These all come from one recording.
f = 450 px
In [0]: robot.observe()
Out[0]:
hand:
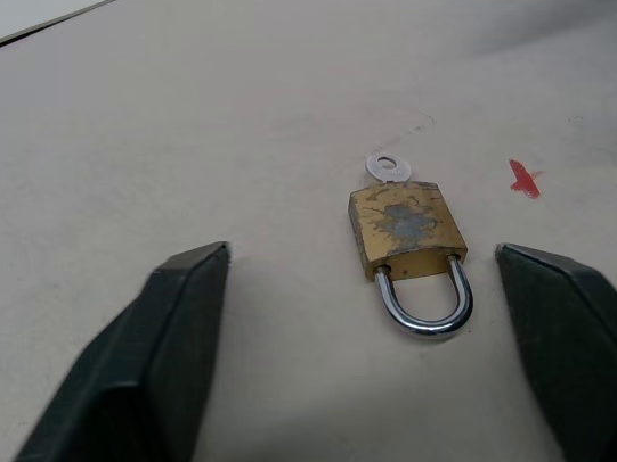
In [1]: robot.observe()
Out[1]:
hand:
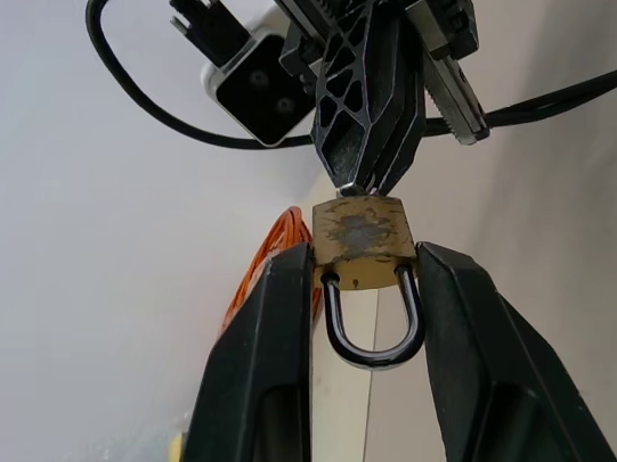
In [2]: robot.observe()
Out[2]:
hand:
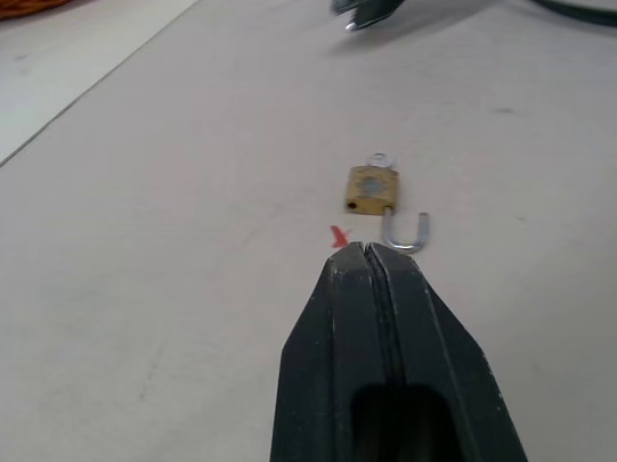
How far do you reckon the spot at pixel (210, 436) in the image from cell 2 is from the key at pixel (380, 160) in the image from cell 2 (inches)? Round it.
6
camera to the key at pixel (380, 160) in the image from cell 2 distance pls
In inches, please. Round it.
9
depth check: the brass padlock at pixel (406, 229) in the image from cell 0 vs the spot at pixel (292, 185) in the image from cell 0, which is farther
spot at pixel (292, 185) in the image from cell 0
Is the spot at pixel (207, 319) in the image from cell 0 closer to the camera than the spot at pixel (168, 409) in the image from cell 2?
Yes
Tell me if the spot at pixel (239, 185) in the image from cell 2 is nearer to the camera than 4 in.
No
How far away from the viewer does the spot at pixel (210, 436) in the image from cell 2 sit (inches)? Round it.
6
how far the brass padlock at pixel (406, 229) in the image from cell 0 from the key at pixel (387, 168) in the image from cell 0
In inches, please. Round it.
1
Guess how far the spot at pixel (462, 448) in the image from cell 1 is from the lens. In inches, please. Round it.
3
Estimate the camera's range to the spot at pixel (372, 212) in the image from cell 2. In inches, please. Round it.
8
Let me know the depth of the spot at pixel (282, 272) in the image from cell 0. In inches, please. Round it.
4
